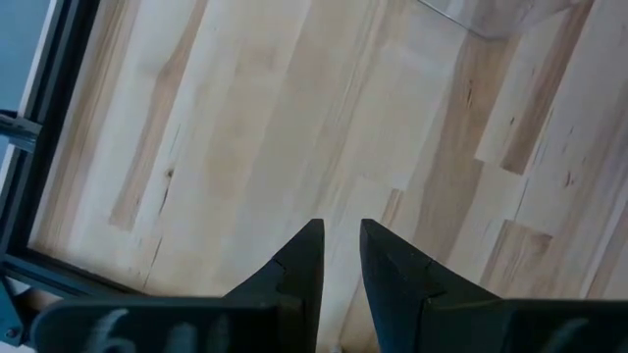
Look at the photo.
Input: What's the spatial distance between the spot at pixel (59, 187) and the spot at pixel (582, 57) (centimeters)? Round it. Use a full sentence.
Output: From the spot at pixel (59, 187) to the spot at pixel (582, 57) it is 48 cm.
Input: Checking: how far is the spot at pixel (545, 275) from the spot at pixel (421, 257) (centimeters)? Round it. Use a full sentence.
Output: The segment joining the spot at pixel (545, 275) and the spot at pixel (421, 257) has a length of 27 cm.
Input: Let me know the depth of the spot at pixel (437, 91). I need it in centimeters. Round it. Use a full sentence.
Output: Relative to the camera, the spot at pixel (437, 91) sits at a depth of 27 cm.
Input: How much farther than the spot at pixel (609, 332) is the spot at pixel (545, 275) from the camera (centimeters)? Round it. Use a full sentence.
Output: The distance from the camera to the spot at pixel (545, 275) minus the distance to the spot at pixel (609, 332) comes out to 24 cm.
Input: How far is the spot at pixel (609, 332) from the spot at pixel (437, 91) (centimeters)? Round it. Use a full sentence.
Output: The straight-line distance between the spot at pixel (609, 332) and the spot at pixel (437, 91) is 26 cm.
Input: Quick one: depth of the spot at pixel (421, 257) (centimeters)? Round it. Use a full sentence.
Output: From the lens, the spot at pixel (421, 257) is about 8 cm away.
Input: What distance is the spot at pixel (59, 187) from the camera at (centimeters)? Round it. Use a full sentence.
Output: The range from the camera to the spot at pixel (59, 187) is 30 cm.
